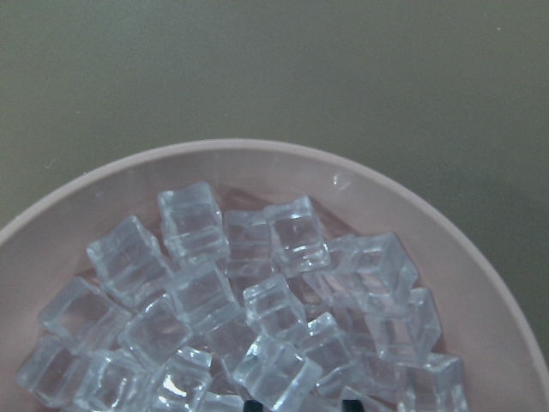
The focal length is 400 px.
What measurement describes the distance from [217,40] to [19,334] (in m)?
0.190

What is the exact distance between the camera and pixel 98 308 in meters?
0.159

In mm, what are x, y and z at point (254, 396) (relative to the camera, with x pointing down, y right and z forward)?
(75, -8, 160)

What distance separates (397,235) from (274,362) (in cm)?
7.3

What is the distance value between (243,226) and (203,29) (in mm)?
147

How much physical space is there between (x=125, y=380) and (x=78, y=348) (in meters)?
0.023

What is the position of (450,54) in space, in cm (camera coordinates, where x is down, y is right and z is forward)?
(-10.2, 11.6, 26.3)

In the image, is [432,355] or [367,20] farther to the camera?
[367,20]

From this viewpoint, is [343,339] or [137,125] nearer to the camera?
[343,339]

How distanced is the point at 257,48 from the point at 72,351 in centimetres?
19.4

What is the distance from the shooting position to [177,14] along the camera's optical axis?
24.8 cm

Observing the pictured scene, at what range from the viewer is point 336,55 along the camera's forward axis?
0.254 meters

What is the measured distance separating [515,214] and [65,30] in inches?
11.63

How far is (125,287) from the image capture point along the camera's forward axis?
0.159 meters

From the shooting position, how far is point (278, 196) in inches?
6.38

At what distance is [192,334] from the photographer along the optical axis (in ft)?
0.536

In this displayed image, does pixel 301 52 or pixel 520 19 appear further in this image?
pixel 520 19

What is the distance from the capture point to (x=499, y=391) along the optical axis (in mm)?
171

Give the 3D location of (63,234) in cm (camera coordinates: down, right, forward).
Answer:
(0.9, -7.4, 13.9)

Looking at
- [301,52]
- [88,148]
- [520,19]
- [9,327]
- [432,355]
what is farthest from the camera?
[520,19]

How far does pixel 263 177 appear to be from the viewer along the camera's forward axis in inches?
5.93

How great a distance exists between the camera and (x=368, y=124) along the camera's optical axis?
0.247m

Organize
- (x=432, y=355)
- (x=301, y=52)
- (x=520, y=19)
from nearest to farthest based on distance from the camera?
(x=432, y=355) < (x=301, y=52) < (x=520, y=19)
